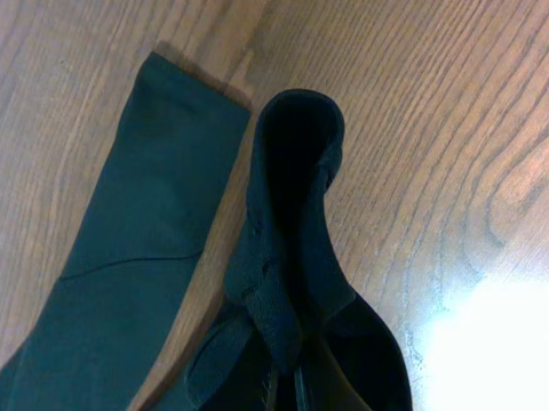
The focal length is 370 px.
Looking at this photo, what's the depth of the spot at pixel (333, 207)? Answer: Around 23.6 cm.
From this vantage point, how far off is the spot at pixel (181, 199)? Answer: It's about 27.0 cm away.
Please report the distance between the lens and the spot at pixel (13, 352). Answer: The depth is 33.5 cm.
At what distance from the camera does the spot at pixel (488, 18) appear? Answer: Its depth is about 20.0 cm.
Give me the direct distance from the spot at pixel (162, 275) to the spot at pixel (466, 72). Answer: Looks like 24.3 cm.
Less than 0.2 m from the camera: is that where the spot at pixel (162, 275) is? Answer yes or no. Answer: No.
